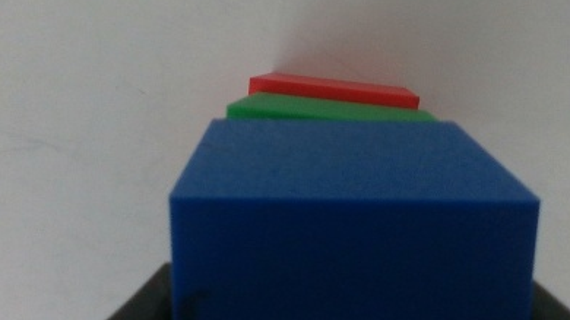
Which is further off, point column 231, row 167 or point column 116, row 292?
Point column 116, row 292
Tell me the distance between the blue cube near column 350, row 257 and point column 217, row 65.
16.1 cm
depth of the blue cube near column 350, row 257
8.6 cm
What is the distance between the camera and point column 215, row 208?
8.5 cm
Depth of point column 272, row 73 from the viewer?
23.5 cm
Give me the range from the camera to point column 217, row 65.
23.6 cm
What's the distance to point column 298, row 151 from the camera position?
10.7 cm
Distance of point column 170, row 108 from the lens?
23.9 cm
